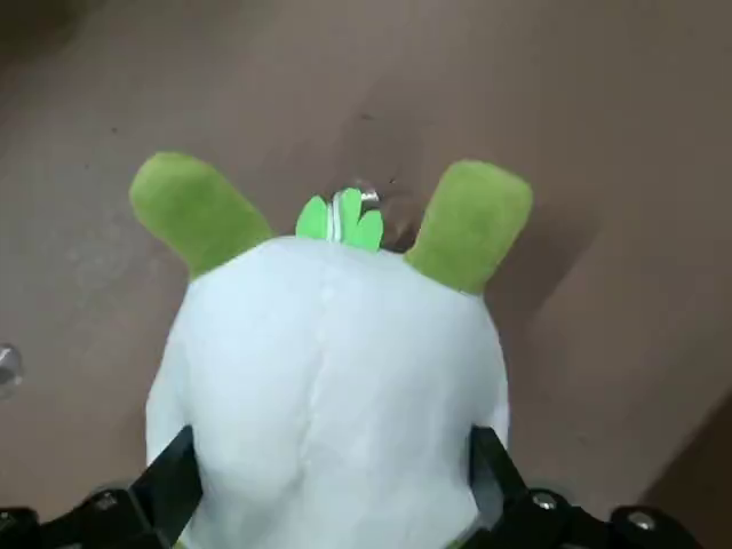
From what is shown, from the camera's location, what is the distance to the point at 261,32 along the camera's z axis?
22.3 centimetres

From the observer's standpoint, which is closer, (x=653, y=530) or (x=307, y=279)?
(x=653, y=530)

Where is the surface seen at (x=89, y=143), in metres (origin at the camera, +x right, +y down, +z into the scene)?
(-0.141, -0.067, 0.222)

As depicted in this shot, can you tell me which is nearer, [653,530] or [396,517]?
[653,530]

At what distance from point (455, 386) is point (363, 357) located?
31 millimetres

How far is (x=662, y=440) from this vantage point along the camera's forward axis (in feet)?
0.68

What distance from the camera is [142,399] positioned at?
21.4 centimetres

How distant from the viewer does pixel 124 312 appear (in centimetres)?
21.7

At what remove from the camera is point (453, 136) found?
0.22 m

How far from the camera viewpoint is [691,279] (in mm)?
211

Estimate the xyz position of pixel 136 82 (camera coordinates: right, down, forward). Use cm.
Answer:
(-11.7, -9.9, 22.3)

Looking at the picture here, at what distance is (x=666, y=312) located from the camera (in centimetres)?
21.1

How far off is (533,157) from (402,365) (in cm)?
14.0

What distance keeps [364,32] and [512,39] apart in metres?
0.07

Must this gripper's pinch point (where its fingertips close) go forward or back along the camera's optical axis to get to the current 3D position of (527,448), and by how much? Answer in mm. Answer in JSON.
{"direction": "forward", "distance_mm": 53}

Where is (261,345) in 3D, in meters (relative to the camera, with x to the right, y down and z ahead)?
(-0.031, 0.020, 0.129)

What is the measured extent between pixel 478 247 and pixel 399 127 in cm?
10.5

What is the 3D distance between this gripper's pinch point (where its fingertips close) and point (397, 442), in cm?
3.4

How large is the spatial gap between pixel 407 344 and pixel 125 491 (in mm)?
79

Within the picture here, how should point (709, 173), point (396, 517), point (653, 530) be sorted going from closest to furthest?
point (653, 530)
point (396, 517)
point (709, 173)

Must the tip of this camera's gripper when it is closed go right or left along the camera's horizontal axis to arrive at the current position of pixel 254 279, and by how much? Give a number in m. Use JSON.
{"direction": "left", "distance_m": 0.027}

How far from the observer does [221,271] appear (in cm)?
14.2

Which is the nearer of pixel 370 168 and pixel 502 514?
pixel 502 514

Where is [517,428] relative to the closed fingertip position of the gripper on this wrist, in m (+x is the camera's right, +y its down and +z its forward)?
(0.080, 0.018, 0.054)

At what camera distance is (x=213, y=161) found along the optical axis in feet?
0.72

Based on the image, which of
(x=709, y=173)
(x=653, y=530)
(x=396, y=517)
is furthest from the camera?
(x=709, y=173)

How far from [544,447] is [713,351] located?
0.09 meters
